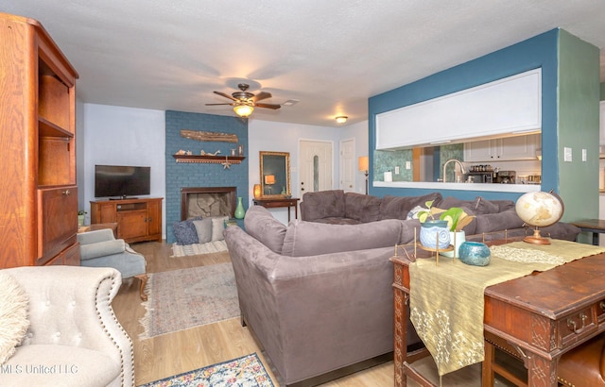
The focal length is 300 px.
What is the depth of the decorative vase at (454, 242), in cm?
142.7
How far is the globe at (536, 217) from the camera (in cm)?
162.2
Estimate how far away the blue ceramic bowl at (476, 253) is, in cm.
130.6
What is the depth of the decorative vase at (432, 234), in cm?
138.0
